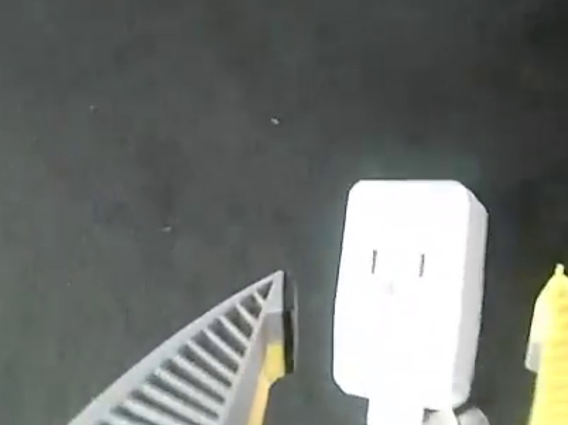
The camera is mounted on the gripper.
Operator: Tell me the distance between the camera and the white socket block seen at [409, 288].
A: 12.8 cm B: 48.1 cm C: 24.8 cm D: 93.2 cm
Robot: A
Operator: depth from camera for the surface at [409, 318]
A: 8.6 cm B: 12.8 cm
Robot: B
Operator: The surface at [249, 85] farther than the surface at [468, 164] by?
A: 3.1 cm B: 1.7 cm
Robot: A
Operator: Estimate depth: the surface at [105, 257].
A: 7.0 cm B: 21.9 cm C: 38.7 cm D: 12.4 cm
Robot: B
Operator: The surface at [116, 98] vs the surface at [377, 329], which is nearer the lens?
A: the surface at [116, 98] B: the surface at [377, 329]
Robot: B
